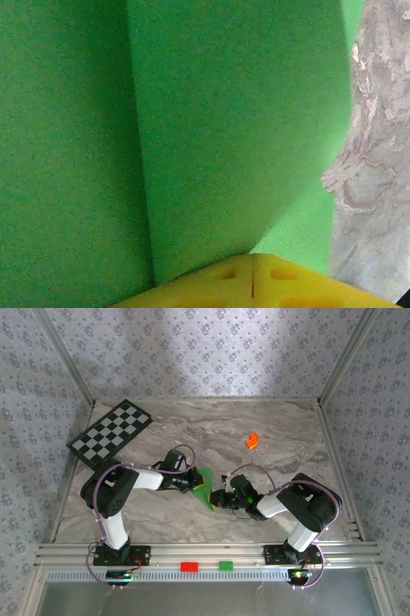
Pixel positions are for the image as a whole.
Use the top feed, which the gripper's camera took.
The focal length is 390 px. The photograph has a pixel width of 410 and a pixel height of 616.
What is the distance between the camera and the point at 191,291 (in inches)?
2.93

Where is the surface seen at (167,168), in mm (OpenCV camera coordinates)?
(-6, 2, 69)

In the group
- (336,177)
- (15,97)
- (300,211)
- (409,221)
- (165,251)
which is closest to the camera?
(15,97)

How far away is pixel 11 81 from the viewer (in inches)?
1.87

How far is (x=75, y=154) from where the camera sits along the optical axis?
0.188 feet

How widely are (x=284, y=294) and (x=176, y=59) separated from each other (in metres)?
0.045

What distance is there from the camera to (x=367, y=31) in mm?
109

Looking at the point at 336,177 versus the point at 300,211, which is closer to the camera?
the point at 300,211

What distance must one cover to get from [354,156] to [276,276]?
0.070m

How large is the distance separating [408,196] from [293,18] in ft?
0.590

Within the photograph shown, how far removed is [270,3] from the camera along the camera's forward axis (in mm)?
70

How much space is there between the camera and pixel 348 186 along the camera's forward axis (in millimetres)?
139

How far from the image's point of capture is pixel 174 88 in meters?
0.064

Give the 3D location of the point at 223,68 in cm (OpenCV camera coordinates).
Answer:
(0.3, -1.5, 6.8)

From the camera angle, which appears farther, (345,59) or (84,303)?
(345,59)

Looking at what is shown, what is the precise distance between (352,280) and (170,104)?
0.160 meters

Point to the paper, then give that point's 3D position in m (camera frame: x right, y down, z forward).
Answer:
(221, 88), at (0.003, -0.012, 0.070)

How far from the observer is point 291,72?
80mm
